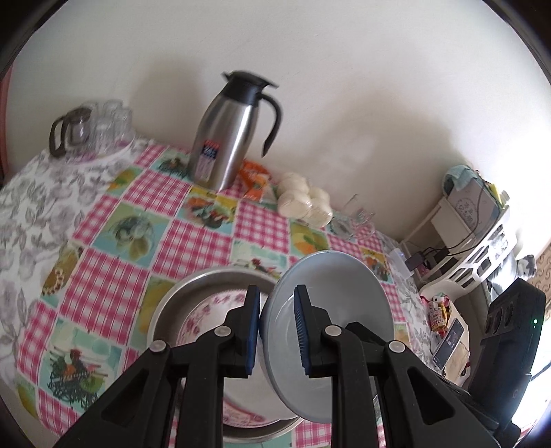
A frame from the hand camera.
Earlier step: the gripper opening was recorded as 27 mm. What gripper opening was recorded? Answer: The recorded gripper opening was 27 mm.
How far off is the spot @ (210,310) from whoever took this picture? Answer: 24.5cm
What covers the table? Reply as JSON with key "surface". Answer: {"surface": "patterned tablecloth"}
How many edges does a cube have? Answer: Twelve edges
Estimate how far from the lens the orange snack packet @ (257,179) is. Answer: 50.7cm
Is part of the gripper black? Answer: Yes, part of the gripper is black.
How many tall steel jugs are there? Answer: There is one tall steel jug.
